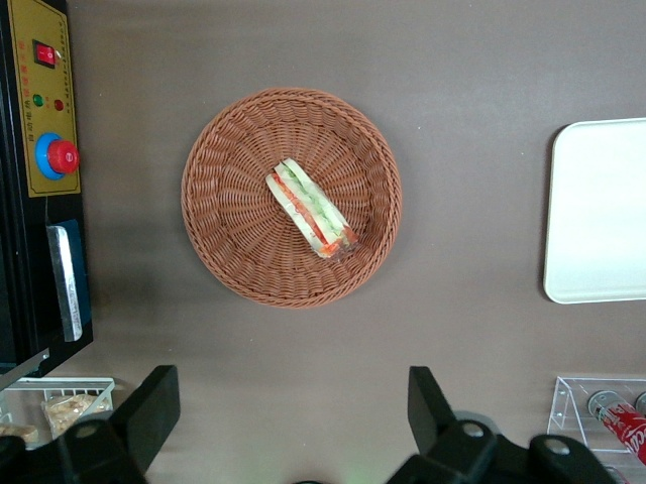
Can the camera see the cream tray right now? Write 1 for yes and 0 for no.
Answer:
1
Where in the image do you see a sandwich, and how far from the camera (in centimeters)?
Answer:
[311, 209], 48 centimetres
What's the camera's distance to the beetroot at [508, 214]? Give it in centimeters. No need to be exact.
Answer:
I don't see any beetroot in this image.
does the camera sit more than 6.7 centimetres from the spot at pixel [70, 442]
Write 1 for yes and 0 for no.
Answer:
1
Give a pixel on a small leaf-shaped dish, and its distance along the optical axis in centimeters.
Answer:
I don't see any small leaf-shaped dish in this image.
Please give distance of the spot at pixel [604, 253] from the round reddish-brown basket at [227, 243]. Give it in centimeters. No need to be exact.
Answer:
approx. 56 centimetres
